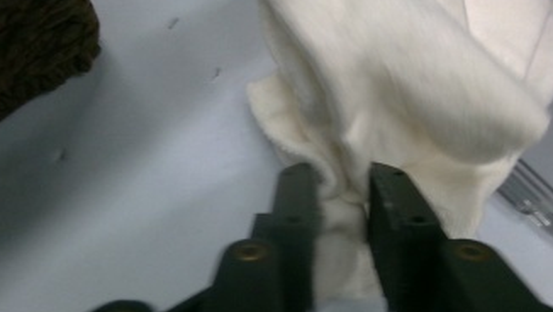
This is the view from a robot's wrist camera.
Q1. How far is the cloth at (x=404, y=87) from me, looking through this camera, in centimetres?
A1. Approximately 8.7 centimetres.

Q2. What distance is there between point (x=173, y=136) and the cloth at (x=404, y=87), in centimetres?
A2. It's about 6.6 centimetres.

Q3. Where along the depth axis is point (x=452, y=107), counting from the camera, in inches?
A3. Its depth is about 3.3 inches.

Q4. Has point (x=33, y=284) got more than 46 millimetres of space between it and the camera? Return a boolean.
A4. True

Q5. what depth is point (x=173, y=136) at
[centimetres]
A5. 11.1 centimetres or so.

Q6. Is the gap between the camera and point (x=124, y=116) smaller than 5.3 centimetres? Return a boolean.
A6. False

